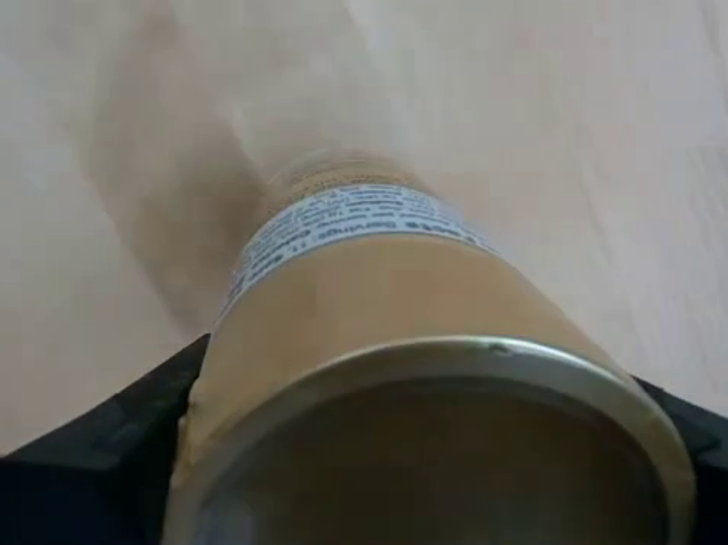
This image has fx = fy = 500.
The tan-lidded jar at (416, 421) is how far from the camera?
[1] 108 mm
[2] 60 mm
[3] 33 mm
2
